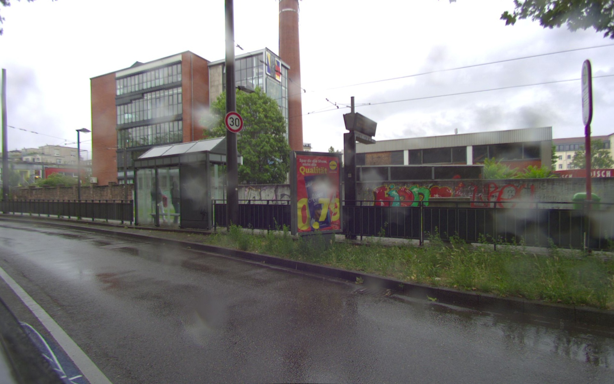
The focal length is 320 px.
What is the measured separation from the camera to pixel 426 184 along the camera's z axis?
53.6ft

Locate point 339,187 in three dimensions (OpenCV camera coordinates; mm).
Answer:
(890, -85, 7609)

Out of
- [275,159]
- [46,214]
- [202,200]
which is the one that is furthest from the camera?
[275,159]

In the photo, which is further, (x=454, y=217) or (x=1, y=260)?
(x=1, y=260)

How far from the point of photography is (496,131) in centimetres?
2051

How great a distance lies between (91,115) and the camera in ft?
151

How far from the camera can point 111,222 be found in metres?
14.3

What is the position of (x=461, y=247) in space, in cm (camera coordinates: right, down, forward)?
(338, 116, 677)

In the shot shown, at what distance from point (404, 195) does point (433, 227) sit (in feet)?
32.8

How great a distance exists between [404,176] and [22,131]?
27.0 meters

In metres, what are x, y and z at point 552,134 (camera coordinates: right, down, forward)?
(15.07, -3.27, 19.20)

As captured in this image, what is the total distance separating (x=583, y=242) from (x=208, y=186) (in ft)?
31.2

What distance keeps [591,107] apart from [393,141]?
17.6 meters

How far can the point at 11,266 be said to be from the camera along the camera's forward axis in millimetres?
6915

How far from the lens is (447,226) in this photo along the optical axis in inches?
272

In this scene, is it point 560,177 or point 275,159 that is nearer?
point 560,177

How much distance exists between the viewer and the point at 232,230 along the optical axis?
8.59m

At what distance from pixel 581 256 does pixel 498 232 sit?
4.29 feet

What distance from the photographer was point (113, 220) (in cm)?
1367

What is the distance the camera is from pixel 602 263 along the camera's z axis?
4933 millimetres

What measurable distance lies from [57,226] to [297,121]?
14903 mm

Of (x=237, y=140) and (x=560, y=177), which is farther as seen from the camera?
(x=237, y=140)

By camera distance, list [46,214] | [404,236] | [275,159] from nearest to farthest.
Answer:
[404,236], [46,214], [275,159]
